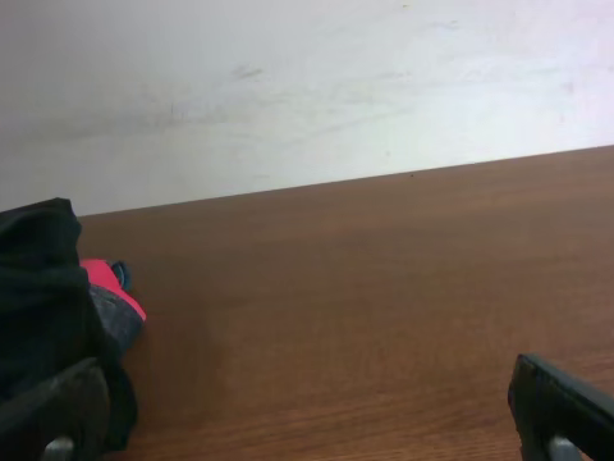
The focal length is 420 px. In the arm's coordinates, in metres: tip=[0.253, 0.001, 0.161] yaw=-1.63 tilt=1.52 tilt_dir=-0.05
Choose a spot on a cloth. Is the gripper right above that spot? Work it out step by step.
Cloth: at (1, 325)
Going straight down, the gripper lands: below the picture
Gap right in the picture ≈ -0.182 m
Gap up in the picture ≈ 0.109 m
Picture right, in the arm's axes = (cos(yaw), sin(yaw)) = (cos(-1.63), sin(-1.63)) = (-0.059, -0.998)
Picture up, in the arm's axes = (-sin(yaw), cos(yaw)) = (0.998, -0.059)
Move = gap right × picture right + gap up × picture up = -0.182 × (-0.059, -0.998) + 0.109 × (0.998, -0.059) = (0.120, 0.175) m
Target = tip + move = (0.253, 0.001) + (0.120, 0.175) = (0.373, 0.176) m
Distance to move = √(0.120² + 0.175²) = 0.212 m
Lined up (within 0.02 m)? 0.212 ≥ 0.02, so no
